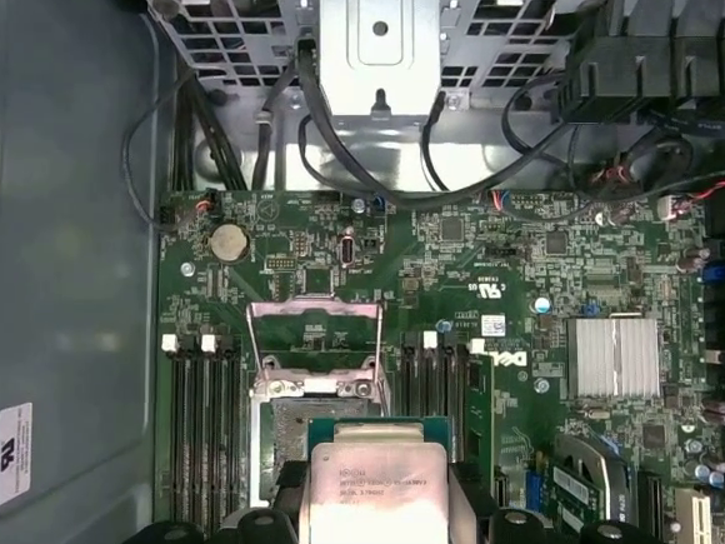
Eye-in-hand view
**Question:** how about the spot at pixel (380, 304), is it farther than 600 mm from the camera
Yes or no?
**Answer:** No

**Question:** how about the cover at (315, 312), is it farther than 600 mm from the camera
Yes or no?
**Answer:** No

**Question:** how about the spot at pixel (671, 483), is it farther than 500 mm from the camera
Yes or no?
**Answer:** No

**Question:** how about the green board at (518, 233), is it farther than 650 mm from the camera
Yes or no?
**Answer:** No

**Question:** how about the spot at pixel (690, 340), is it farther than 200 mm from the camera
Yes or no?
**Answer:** Yes

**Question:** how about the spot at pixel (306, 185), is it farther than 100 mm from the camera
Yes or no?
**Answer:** Yes

